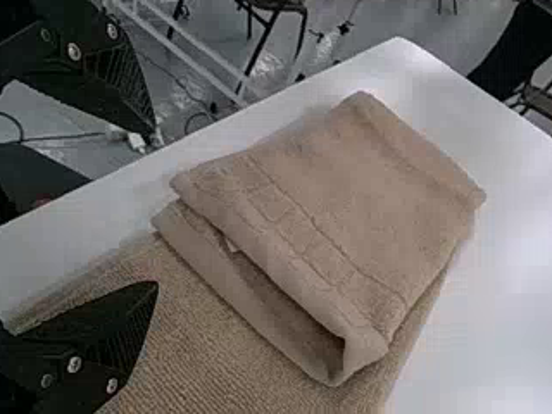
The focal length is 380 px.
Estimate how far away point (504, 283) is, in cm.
33.6
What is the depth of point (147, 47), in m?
1.77
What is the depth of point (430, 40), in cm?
352.2
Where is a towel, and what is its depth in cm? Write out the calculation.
Position in the image: (357, 199)
Endpoints: (251, 148), (414, 304)
Span in pixels = sqrt((414 - 251)^2 + (304 - 148)^2) = 226 px
Physical span: about 17.2 cm
Distance from the camera = focal length * physical span / span in pixels = 380 * 17.2 / 226 = 28.9 cm
